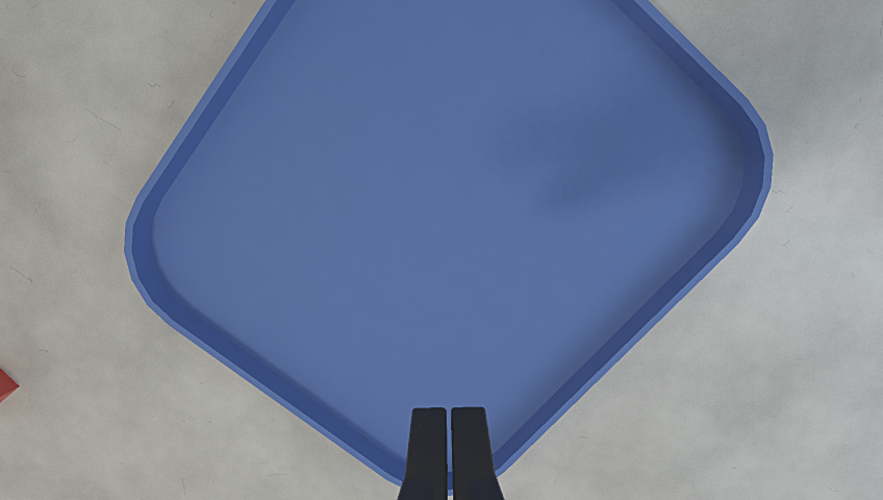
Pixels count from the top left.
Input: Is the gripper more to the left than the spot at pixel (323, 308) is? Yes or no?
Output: No.
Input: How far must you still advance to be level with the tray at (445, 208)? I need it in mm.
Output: Approximately 149 millimeters.
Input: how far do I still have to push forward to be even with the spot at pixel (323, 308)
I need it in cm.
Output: Approximately 14.9 centimeters.
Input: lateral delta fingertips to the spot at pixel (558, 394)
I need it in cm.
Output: Right 7.1 centimeters.
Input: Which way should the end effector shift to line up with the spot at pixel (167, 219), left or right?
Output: Left.
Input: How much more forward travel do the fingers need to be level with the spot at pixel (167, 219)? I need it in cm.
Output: Approximately 15.2 centimeters.
